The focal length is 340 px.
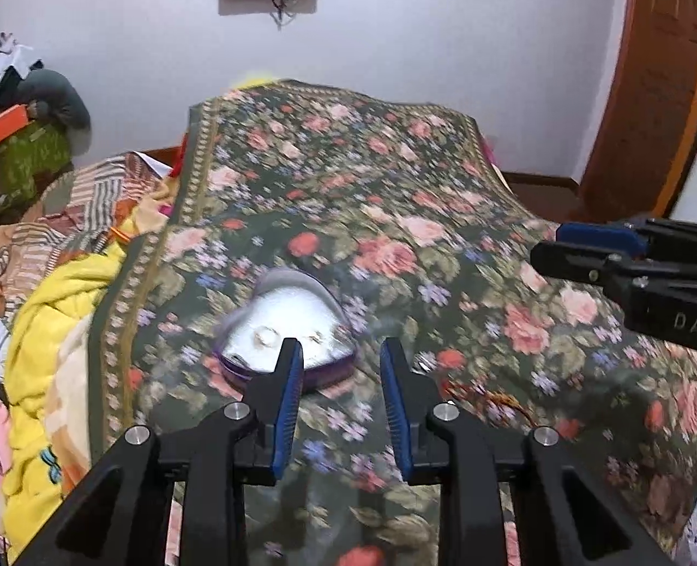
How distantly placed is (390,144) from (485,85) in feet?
3.938

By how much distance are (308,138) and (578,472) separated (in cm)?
70.7

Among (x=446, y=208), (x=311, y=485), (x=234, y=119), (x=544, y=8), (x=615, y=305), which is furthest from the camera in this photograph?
(x=544, y=8)

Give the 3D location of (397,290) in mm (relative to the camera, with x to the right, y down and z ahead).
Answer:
(42, 7, 285)

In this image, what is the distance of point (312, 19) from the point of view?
42.18 inches

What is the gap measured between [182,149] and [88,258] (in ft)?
1.095

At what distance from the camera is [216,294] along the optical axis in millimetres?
275

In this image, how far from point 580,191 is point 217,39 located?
7.643 ft

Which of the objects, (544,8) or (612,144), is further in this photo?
(612,144)

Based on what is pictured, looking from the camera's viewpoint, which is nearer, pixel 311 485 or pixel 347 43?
pixel 311 485

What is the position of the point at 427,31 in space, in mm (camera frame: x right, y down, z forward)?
(368, -1133, 1176)

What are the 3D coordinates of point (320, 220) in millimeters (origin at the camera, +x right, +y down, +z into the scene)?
(-29, -66, 345)

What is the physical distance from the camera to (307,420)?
21.2 centimetres

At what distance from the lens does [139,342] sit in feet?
0.745

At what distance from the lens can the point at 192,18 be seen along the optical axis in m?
0.936

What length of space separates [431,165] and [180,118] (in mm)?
1183

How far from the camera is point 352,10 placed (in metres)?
1.064

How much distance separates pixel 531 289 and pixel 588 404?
138mm

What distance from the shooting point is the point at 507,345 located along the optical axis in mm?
280

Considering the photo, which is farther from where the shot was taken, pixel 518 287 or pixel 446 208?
pixel 446 208

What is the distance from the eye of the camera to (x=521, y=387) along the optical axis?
0.812 ft

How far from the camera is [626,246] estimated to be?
141mm

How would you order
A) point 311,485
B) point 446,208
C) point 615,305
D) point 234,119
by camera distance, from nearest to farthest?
point 311,485, point 615,305, point 446,208, point 234,119
